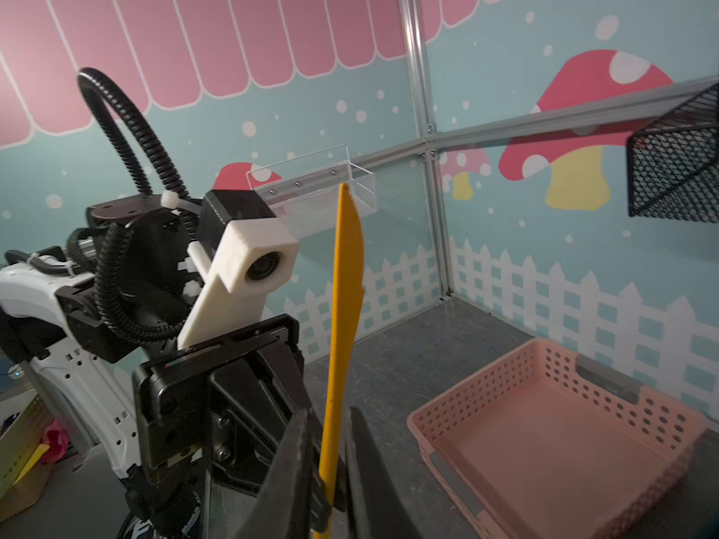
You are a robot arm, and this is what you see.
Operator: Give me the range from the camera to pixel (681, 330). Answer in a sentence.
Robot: The depth of pixel (681, 330) is 508 mm.
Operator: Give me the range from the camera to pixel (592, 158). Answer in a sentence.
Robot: The depth of pixel (592, 158) is 530 mm.
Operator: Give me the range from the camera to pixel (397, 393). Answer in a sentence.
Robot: The depth of pixel (397, 393) is 638 mm.
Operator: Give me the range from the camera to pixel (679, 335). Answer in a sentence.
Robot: The depth of pixel (679, 335) is 513 mm.
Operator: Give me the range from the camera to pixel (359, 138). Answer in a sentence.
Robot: The depth of pixel (359, 138) is 768 mm.
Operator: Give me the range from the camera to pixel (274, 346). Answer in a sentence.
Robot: The depth of pixel (274, 346) is 177 mm.
